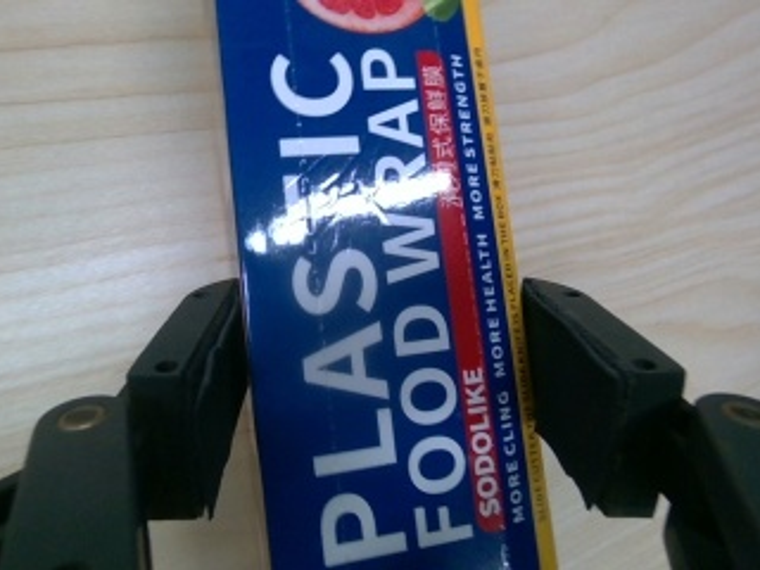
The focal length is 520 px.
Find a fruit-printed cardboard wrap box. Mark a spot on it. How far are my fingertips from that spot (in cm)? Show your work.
Where the fingertips would meet: at (376, 319), depth ≈ 11.4 cm
Fruit-printed cardboard wrap box: at (400, 459), depth ≈ 7.8 cm
Ahead = object depth − fingertip depth = 7.8 − 11.4 = -3.6 cm
Right of the fingertips ≈ 0.1 cm
Down from the fingertips ≈ 1.9 cm
Distance = √(ahead² + right² + down²) = √((-3.6)² + 0.1² + 1.9²) = 4.1 cm
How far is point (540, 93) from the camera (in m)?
0.165
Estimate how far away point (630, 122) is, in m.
0.174
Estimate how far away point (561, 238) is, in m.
0.162
